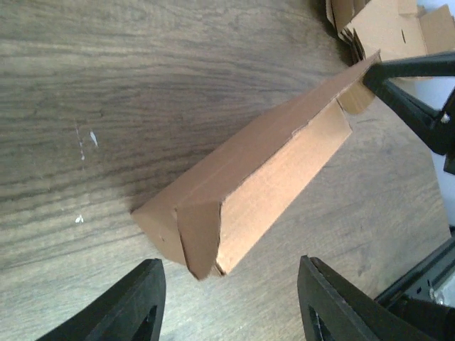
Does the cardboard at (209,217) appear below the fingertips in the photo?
No.
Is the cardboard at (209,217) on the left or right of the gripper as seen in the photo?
For alignment with the cardboard at (209,217), the direction of travel is left.
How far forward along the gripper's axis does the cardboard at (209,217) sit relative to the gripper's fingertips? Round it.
The axial distance from the jaws to the cardboard at (209,217) is 3cm.
